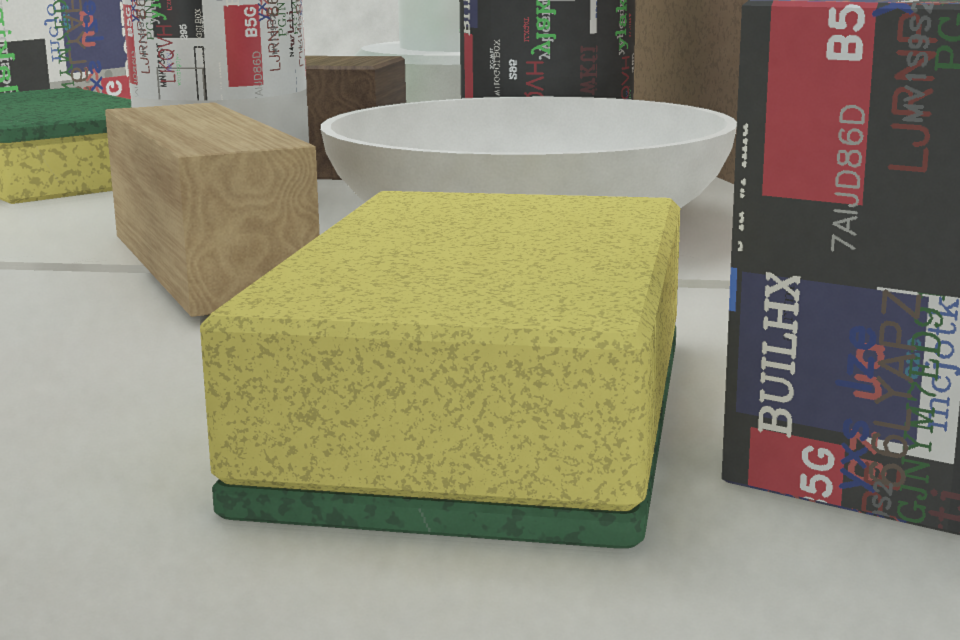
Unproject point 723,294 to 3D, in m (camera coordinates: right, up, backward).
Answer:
(0.065, 0.007, -0.351)

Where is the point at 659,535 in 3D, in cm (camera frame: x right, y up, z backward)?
(2.9, -3.5, -21.2)

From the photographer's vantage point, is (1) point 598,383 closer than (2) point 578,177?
Yes

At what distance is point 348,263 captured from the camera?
24.3cm

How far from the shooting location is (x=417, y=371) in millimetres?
204

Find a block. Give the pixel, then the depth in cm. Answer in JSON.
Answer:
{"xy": [209, 197], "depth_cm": 32.2}

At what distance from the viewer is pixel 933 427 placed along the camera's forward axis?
20.8cm

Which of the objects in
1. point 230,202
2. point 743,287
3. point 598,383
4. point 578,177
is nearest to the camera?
point 598,383

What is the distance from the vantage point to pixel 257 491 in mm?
216

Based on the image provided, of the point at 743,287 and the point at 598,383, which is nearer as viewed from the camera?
the point at 598,383

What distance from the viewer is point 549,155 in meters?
0.348

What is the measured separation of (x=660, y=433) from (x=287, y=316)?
78 mm

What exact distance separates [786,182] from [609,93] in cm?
27.4

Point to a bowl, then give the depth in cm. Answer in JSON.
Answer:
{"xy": [531, 134], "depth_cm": 46.7}

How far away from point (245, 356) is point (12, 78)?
657 millimetres

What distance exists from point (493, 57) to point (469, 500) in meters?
0.291

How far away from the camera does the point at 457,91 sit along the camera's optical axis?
633mm

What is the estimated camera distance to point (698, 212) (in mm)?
443

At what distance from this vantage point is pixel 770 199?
0.700 feet
